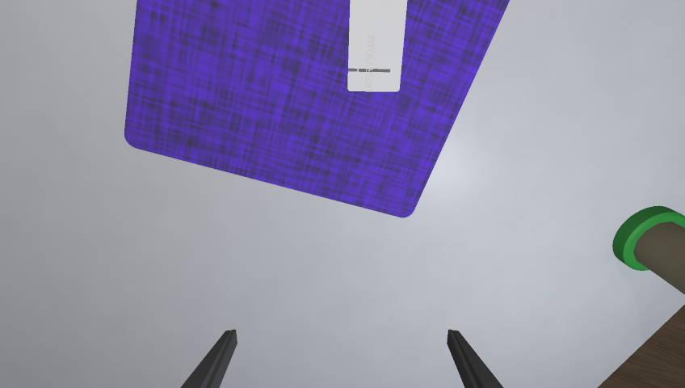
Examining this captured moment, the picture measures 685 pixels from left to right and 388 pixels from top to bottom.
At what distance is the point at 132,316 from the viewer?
44.3 cm

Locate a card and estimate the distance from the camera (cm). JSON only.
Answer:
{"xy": [376, 44], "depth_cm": 33.9}

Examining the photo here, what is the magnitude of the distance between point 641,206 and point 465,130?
0.902ft

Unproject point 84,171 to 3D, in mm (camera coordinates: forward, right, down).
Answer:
(362, -269, -23)

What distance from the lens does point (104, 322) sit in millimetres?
443

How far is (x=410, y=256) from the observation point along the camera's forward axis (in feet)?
1.47

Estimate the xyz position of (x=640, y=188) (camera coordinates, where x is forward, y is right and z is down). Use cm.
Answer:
(44.0, 37.8, -0.7)

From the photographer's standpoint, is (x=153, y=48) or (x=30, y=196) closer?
(x=153, y=48)

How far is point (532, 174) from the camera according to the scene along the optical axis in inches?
16.39

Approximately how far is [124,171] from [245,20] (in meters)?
0.20

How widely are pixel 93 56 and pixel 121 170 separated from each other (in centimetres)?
11.2

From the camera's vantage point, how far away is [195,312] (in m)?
0.45

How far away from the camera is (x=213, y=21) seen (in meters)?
0.32

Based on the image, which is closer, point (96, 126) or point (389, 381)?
point (96, 126)

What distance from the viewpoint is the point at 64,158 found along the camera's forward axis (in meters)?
0.35

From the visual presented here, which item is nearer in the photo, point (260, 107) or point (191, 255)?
point (260, 107)

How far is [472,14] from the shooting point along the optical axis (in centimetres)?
33.7

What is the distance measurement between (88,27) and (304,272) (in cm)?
33.2
